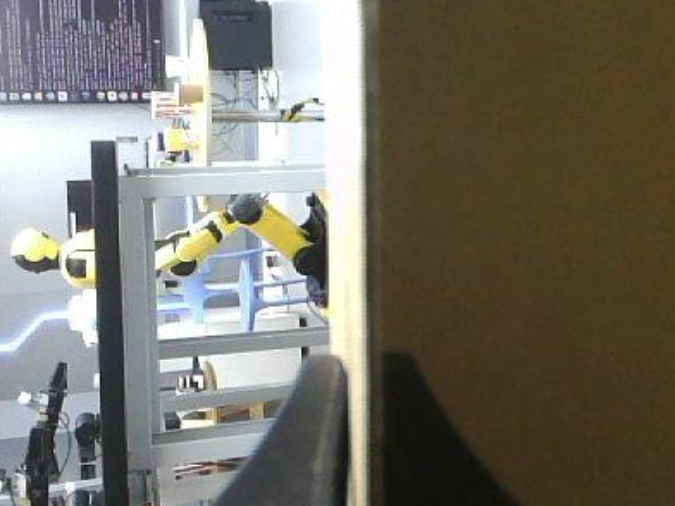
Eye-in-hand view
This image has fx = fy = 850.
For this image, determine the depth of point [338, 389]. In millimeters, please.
Around 104 millimeters

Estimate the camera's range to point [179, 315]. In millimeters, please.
Around 4277 millimeters

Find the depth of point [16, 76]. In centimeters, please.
Around 531.1 centimeters

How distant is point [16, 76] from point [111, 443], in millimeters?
Around 4302 millimeters

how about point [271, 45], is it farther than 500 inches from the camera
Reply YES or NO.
NO

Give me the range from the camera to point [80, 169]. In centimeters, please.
Around 551.4 centimeters

